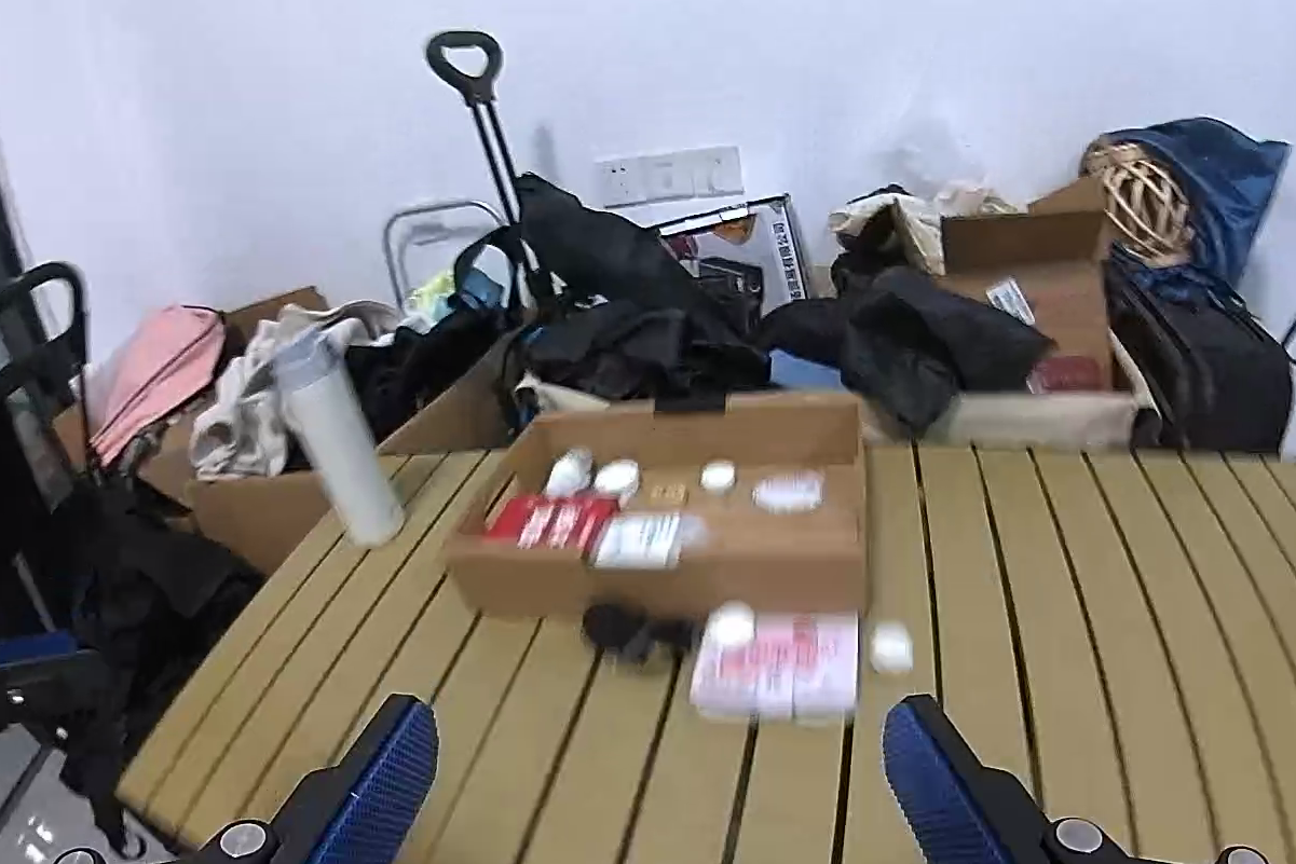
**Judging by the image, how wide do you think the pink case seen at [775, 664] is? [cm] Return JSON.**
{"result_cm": 10}

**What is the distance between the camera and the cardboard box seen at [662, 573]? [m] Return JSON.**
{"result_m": 0.45}

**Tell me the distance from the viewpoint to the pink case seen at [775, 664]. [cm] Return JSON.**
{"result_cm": 41}

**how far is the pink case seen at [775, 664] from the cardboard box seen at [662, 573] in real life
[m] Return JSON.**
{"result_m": 0.10}

